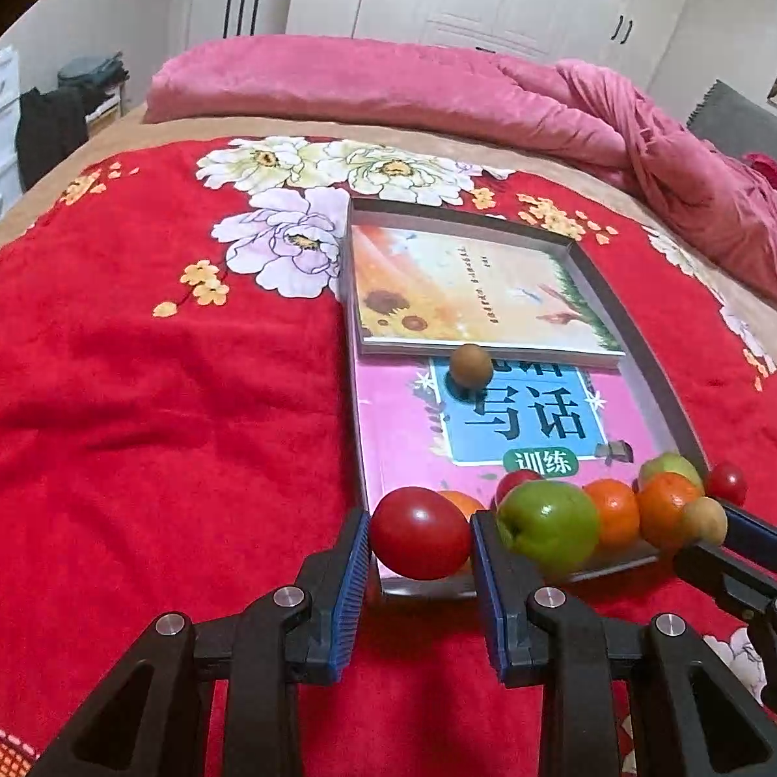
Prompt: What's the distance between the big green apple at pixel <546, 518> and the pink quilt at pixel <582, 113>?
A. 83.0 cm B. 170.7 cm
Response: A

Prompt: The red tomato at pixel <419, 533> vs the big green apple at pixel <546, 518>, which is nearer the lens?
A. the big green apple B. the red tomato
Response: B

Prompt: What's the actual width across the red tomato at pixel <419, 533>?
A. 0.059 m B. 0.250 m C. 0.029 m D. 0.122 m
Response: C

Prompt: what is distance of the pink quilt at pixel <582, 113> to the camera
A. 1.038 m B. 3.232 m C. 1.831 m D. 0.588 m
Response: D

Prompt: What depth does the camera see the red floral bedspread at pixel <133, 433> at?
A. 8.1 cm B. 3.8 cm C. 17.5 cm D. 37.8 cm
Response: C

